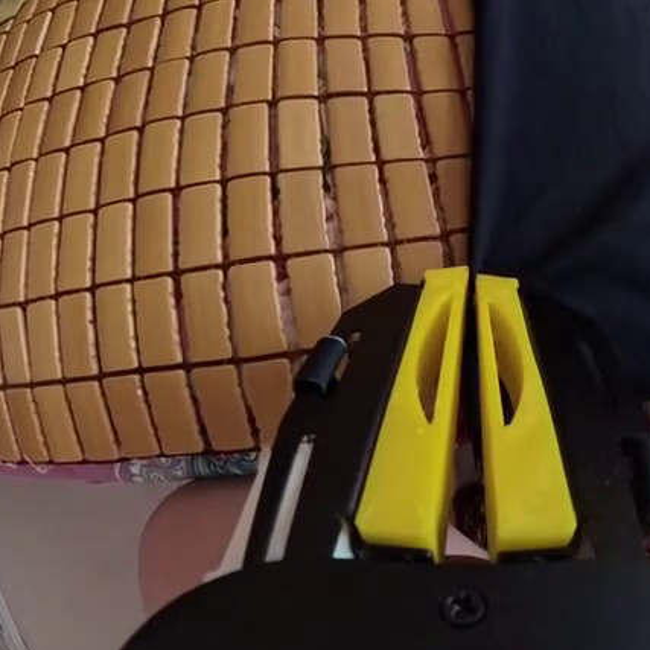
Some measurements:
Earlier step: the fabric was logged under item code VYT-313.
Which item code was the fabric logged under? VYT-313
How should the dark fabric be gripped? Pinch a fold or edge gently, without yanking.
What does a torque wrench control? How tightly a fastener is turned.
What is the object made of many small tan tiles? It looks like a bamboo tile mat or cushion cover.
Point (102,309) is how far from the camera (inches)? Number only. 9.1
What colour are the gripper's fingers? Bright yellow.
